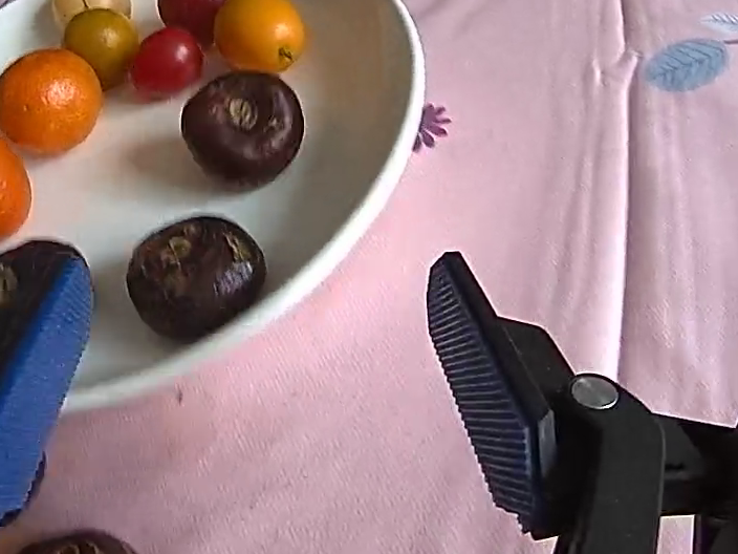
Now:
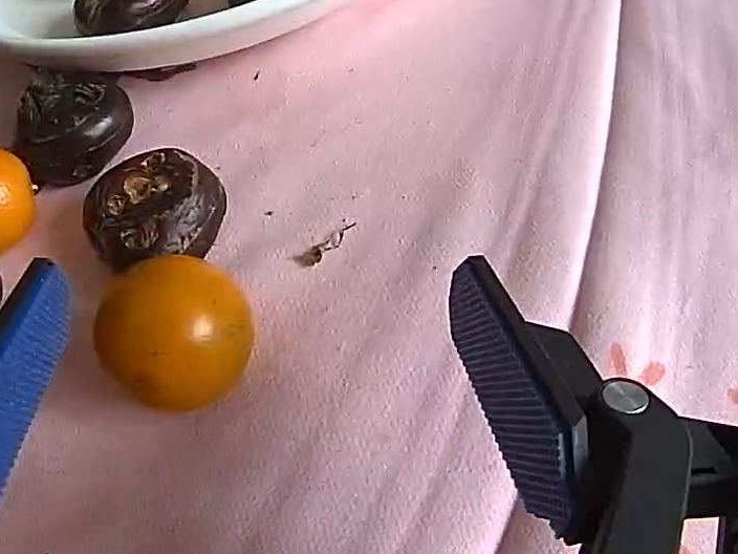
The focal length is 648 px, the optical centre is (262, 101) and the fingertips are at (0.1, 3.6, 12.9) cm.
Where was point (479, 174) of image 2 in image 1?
[447, 553]
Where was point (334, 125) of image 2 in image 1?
[276, 477]
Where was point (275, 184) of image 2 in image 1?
out of view
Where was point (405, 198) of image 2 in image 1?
out of view
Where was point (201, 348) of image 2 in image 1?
out of view
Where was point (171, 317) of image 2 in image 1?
out of view
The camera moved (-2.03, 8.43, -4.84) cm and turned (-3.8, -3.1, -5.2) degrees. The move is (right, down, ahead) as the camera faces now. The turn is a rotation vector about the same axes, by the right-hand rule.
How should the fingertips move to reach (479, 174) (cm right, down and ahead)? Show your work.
Same point in image 1: (447, 553)
Lens distortion: too large to triangulate
Depth by eye ≈ 18.0 cm
Right of the camera ≈ 6.3 cm
Down from the camera ≈ 2.1 cm
From the fingertips = (right, down, depth) - fingertips = (6.3, 2.1, 18.0) - (0.1, 3.6, 12.9) = (6.2, -1.5, 5.1) cm
Would the fingertips close on that exact spot? no
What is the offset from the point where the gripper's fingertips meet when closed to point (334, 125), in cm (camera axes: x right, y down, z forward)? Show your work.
Same point in image 1: (276, 477)
Lens distortion: too large to triangulate
Depth by eye ≈ 20.9 cm
Right of the camera = (x - centre x) * depth / focal length = (334 - 262) * 20.9 / 648 = 2.3 cm
Down from the camera = (y - centre y) * depth / focal length = (125 - 101) * 20.9 / 648 = 0.8 cm
From the fingertips = (right, down, depth) - fingertips = (2.3, 0.8, 20.9) - (0.1, 3.6, 12.9) = (2.2, -2.8, 8.0) cm
Would the fingertips close on that exact spot? no
